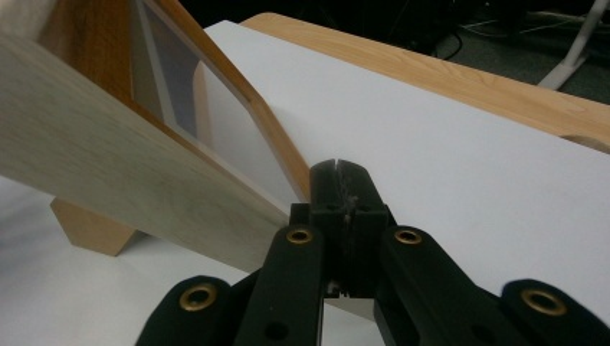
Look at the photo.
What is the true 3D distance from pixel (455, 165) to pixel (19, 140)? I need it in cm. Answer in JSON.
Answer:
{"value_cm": 26.7}
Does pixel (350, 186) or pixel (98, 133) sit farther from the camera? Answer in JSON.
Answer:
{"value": "pixel (350, 186)"}
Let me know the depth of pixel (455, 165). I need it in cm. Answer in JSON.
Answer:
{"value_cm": 25.9}
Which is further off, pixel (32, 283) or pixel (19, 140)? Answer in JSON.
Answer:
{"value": "pixel (32, 283)"}
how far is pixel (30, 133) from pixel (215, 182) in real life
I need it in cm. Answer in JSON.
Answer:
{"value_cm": 4.0}
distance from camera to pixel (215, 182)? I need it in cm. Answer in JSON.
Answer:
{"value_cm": 8.2}
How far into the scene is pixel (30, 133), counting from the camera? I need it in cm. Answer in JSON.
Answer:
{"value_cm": 6.6}
